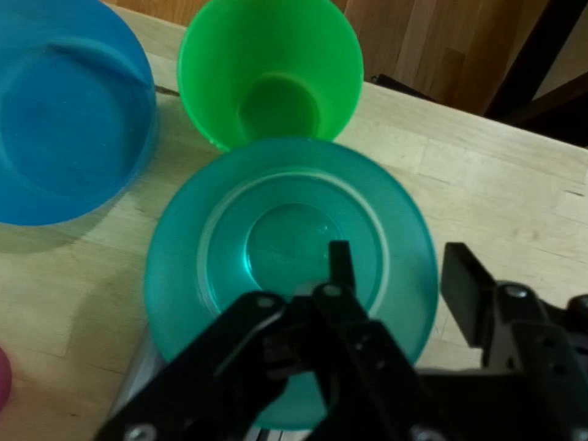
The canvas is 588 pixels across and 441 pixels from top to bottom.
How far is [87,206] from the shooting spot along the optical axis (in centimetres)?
24.0

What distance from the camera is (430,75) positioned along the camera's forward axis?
1.15 m

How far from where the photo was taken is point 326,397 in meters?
0.11

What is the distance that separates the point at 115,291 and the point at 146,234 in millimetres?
38

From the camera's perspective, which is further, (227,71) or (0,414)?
(0,414)

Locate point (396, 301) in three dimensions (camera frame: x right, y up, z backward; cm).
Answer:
(3.7, -2.9, -16.0)

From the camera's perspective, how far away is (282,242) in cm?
17.7

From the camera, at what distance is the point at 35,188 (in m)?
0.27

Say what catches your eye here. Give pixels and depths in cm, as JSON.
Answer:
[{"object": "teal cup", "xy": [280, 239], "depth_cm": 17.7}, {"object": "green cup", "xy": [271, 68], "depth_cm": 25.8}, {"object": "blue cup", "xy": [35, 122], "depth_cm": 26.9}]

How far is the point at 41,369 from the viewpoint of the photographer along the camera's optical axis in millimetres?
270

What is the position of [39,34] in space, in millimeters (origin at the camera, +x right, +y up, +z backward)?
(-141, 103, -256)

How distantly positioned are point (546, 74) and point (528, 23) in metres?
0.20

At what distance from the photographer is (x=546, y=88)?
3.603 ft

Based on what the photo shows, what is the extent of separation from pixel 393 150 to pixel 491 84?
3.407 ft

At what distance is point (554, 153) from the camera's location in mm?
270

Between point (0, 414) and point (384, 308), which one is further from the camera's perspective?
point (0, 414)

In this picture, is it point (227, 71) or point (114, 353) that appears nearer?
point (227, 71)

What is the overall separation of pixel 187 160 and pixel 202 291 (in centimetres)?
12.8
